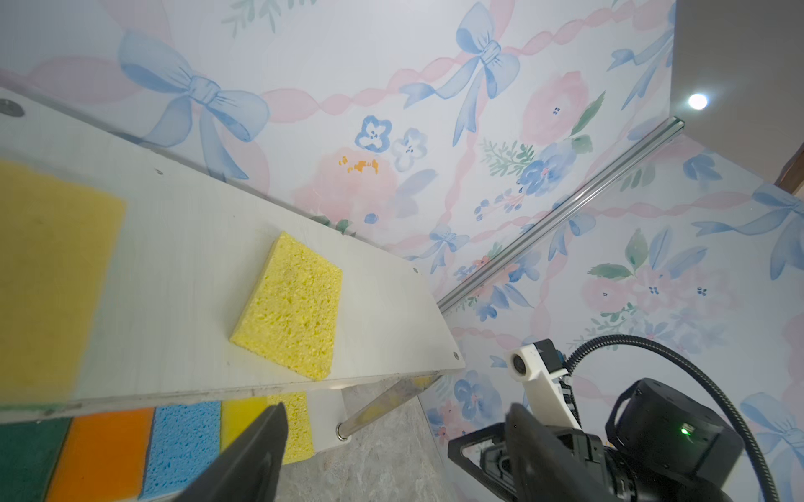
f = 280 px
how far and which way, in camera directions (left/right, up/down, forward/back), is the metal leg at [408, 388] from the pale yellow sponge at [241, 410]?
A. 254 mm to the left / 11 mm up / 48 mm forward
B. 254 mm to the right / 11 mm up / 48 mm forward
B

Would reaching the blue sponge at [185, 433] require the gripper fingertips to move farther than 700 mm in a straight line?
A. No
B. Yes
A

